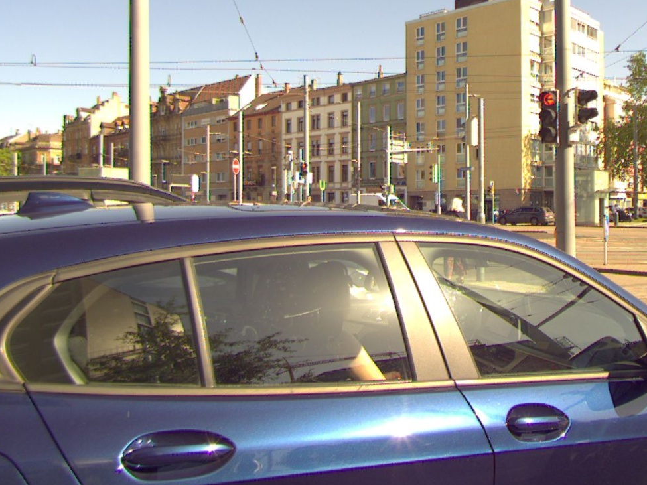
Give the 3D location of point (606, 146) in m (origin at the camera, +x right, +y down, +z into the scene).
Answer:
(28.19, -9.06, 62.29)

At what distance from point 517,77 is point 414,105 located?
1411 centimetres

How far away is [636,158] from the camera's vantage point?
61271mm

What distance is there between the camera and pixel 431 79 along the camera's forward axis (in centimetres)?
7353

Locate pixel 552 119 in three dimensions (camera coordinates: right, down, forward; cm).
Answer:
(362, -185, 992)

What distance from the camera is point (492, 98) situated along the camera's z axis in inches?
2666

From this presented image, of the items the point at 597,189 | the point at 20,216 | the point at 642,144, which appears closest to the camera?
the point at 20,216

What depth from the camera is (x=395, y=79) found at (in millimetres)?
77975

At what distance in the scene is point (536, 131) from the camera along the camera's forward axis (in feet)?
32.6

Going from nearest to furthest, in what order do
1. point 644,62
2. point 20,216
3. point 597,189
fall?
point 20,216, point 597,189, point 644,62

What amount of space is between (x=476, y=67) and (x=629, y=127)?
55.9ft

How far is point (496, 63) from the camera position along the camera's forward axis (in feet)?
220

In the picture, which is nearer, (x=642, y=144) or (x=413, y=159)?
(x=642, y=144)

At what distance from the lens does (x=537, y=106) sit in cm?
997

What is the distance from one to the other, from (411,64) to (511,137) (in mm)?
16372

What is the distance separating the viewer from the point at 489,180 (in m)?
68.4

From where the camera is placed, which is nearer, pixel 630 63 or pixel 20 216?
pixel 20 216

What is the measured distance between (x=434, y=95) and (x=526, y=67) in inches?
444

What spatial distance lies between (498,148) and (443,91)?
32.2 feet

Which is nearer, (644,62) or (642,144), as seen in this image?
(642,144)

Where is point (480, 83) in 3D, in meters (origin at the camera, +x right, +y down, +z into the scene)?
(17.08, -16.46, 68.66)

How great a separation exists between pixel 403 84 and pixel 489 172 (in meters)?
15.9

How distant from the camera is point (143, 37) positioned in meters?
8.64
